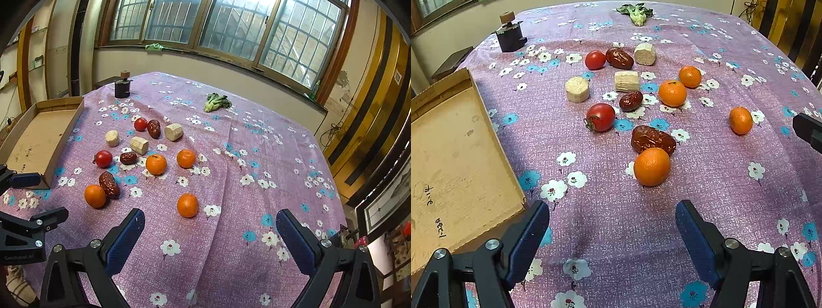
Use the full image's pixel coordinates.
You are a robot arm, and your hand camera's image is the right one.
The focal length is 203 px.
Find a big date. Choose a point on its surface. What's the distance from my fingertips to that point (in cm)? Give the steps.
Where the fingertips would meet: at (611, 202), depth: about 13.1 cm
Big date: at (652, 140), depth: about 18.1 cm
Forward = object depth - fingertip depth = 18.1 - 13.1 = 5.0 cm
Right of the fingertips: about 3.7 cm
Down from the fingertips: about -4.3 cm
Straight-line distance = sqrt(forward^2 + right^2 + down^2) = sqrt(5.0^2 + 3.7^2 + (-4.3)^2) = 7.6 cm
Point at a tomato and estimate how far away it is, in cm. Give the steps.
Pixel: (600, 117)
Edges: (595, 132), (604, 102)
Size in the image = sqrt((604 - 595)^2 + (132 - 102)^2) = 31 px
True size: about 3.3 cm
Distance = focal length * true size / size in the image = 203 * 3.3 / 31 = 21.6 cm
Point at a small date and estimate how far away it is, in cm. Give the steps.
Pixel: (630, 100)
Edges: (619, 105), (643, 98)
Size in the image = sqrt((643 - 619)^2 + (105 - 98)^2) = 25 px
True size: about 3.0 cm
Distance = focal length * true size / size in the image = 203 * 3.0 / 25 = 24.4 cm
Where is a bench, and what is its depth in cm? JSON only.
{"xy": [615, 262], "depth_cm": 13.8}
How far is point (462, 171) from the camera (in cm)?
18.2
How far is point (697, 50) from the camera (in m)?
0.333
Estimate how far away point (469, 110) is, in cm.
24.9
